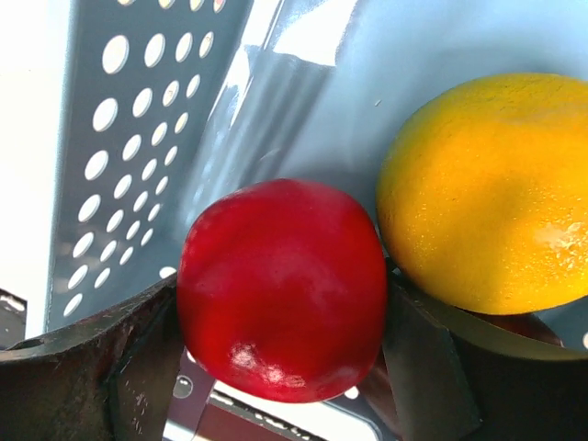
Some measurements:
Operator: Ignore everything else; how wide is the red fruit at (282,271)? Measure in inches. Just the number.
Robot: 2.6
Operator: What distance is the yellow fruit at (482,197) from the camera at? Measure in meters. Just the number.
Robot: 0.093
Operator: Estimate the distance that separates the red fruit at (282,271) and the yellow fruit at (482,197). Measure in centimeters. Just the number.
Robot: 5.7
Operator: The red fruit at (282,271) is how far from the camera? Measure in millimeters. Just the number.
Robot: 104
